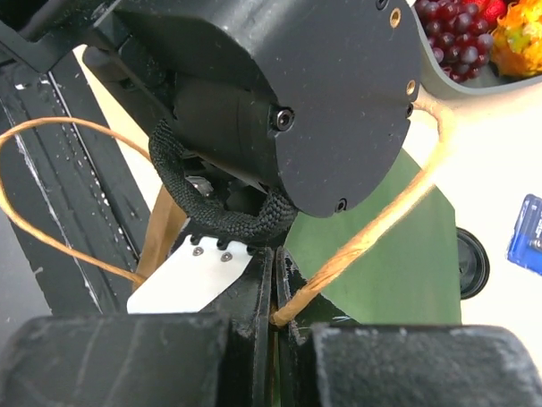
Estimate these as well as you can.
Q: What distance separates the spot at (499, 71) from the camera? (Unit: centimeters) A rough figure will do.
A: Somewhere near 49cm.
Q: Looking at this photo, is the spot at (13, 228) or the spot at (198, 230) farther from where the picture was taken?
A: The farther one is the spot at (13, 228).
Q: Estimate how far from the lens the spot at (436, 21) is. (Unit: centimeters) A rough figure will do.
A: 45cm or so.
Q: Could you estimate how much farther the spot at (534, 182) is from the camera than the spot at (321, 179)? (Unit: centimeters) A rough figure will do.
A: Close to 41cm.
